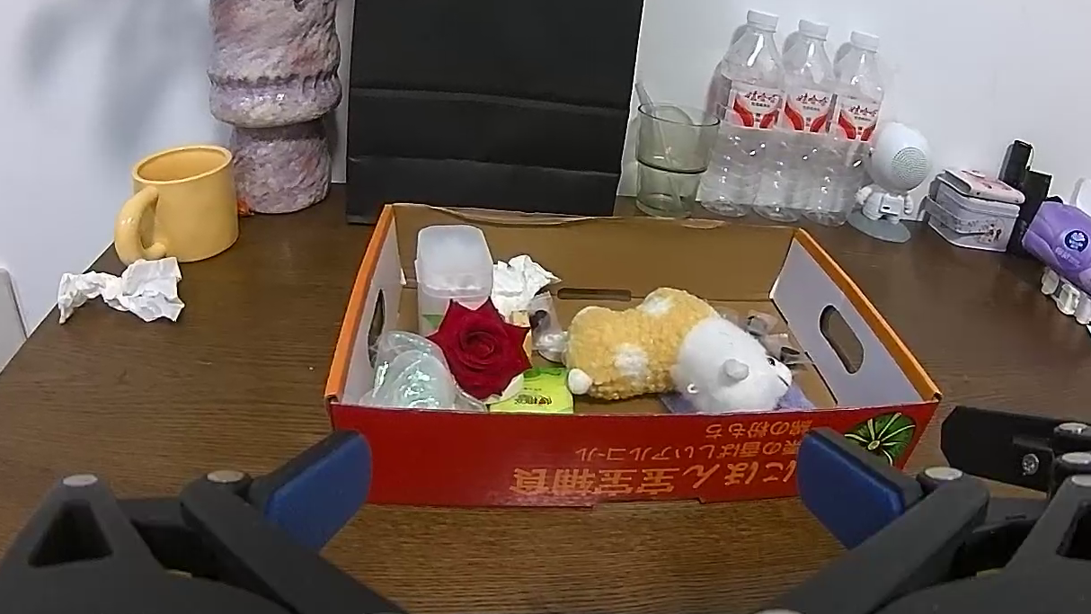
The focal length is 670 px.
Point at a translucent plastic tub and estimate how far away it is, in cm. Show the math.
Location: (452, 257)
Endpoints: (417, 280), (492, 277)
Size in pixels = √((492 - 417)² + (280 - 277)²) = 75 px
True size ≈ 4.5 cm
Distance from the camera = focal length · true size / size in pixels = 670 · 4.5 / 75 = 40.2 cm
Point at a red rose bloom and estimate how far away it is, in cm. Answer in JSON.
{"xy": [483, 342], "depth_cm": 37.0}
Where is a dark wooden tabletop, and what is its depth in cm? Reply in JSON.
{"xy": [230, 387], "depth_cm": 38.8}
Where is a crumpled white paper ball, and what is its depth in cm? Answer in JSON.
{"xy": [127, 293], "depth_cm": 43.5}
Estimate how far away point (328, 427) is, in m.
0.373
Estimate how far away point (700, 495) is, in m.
0.349
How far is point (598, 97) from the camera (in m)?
0.592
